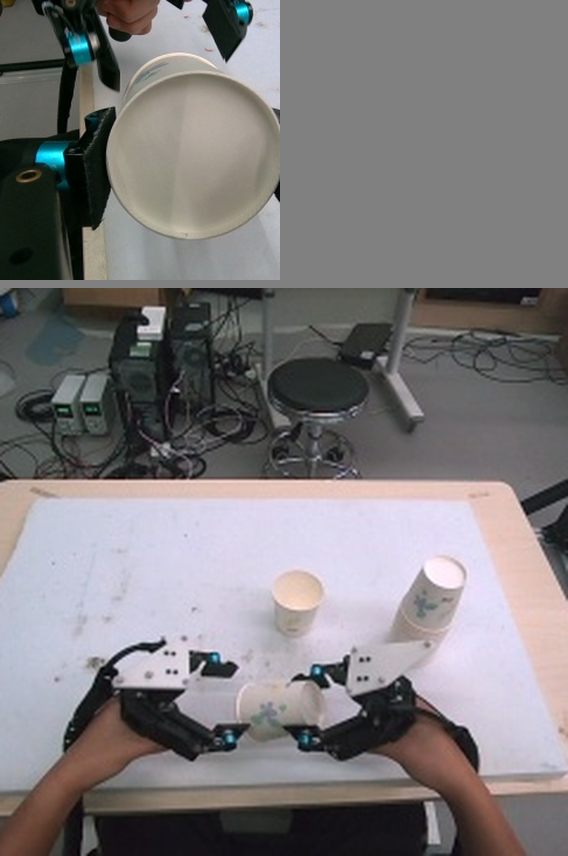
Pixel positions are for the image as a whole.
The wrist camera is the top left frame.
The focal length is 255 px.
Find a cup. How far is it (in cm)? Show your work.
Pixel: (194, 145)
Edges: (122, 108), (266, 201)
Span in pixels = √((266 - 122)² + (201 - 108)²) = 171 px
Actual span ≈ 5.8 cm
Depth = focal length × actual span / span in pixels = 255 × 5.8 / 171 = 8.6 cm
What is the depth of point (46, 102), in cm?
117.9
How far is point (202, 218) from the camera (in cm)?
8.8
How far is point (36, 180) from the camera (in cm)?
6.8
